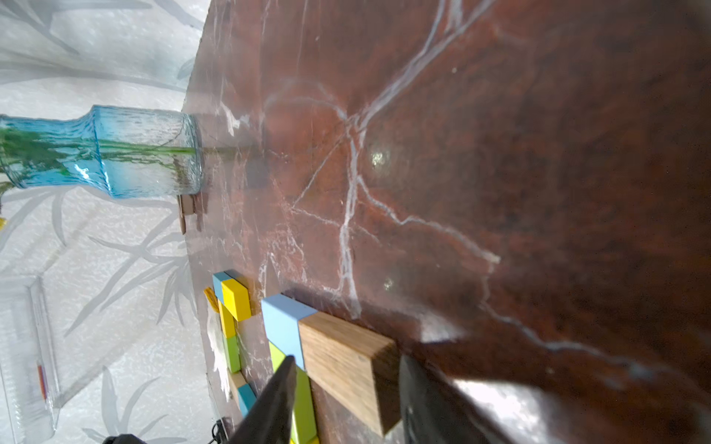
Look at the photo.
Query: Depth to the surface at (97, 354), please. Measure in millimetres. Answer in JSON.
Result: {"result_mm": 707}
Query: What's the distance from my viewpoint to the surface at (107, 26) (millimetres)? Answer in JSON.
Result: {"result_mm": 301}
Query: Give the 3D distance separating the surface at (327, 104) and the surface at (107, 26). Measure in millimetres. Answer in JSON.
Result: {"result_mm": 378}
Query: Tell me how far into the scene the surface at (327, 104) sits, measured from the camera. Measure in millimetres. Answer in JSON.
Result: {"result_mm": 113}
Query: How far is the surface at (640, 102) from me, looking through this camera (millimetres)? Answer in JSON.
Result: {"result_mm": 44}
